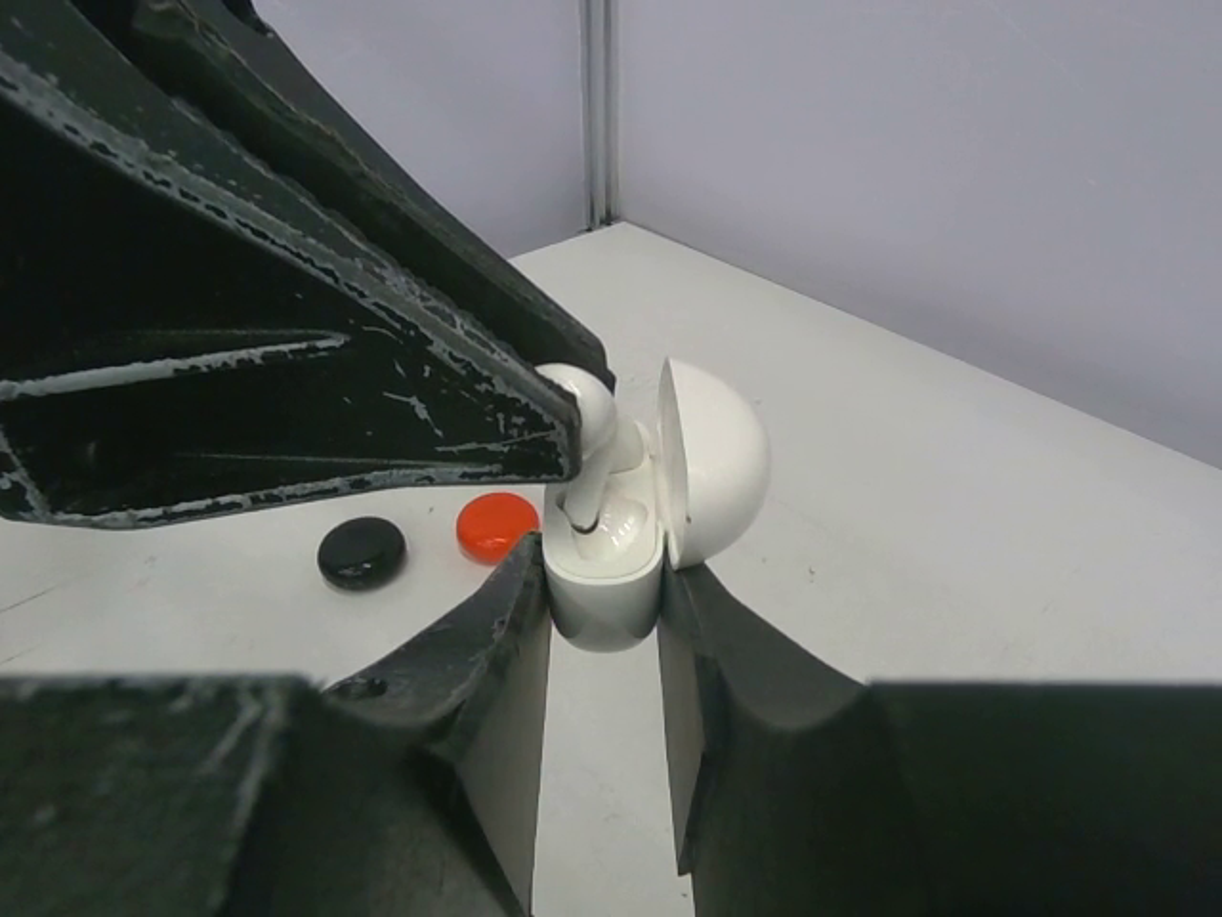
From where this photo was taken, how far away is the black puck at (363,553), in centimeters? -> 41.4
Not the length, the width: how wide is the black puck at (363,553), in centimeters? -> 4.8
